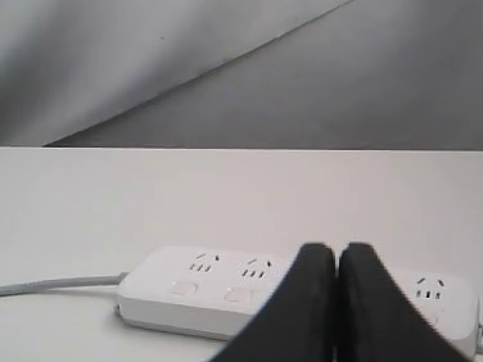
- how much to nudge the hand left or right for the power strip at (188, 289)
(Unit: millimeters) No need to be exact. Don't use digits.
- Left by ninety-five millimetres.
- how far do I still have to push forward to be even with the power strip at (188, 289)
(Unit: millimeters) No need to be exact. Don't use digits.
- Two hundred seventy-six millimetres.
